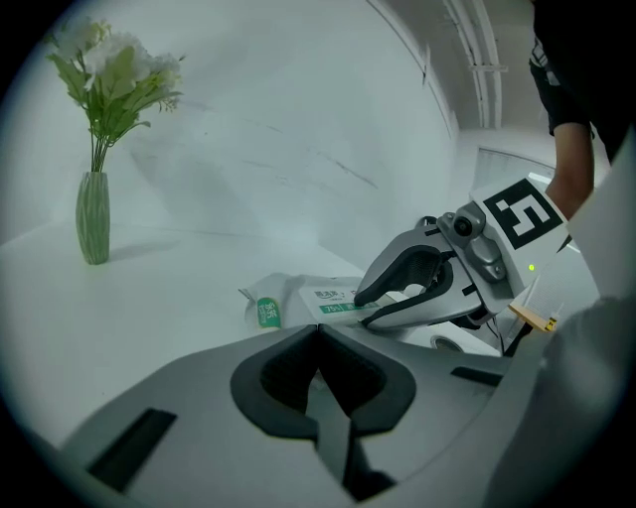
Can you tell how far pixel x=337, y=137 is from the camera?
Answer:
48.7 centimeters, roughly.
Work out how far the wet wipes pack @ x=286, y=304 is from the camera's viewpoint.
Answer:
13.5 centimeters.
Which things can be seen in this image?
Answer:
A vase of flowers, a white and green package, two grippers, a black-and-white marker and part of a person are visible.
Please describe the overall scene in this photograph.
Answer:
A wide-angle view shows a white table against a pale wall, with a green vase of white flowers standing on the left. A gripper with dark fingers occupies the foreground, and a second, similar gripper bearing a black-and-white square marker reaches toward a white and green soft package. Part of a person in dark clothing is visible at the upper right.
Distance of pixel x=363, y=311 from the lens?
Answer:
14.0 centimeters from the camera.
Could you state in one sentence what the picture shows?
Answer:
The picture shows two grippers at a white table that holds a soft package and a vase of flowers.
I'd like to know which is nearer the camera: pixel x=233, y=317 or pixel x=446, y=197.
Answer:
Pixel x=233, y=317 is closer to the camera.
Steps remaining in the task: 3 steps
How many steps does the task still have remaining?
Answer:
3 steps
